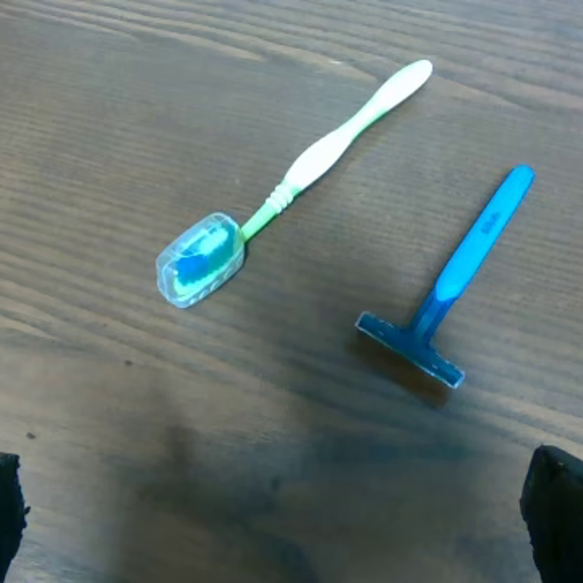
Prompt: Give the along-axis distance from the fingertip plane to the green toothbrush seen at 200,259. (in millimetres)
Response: 111mm along the approach axis.

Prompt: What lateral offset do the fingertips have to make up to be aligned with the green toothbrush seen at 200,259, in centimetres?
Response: I'd say 2.3cm left.

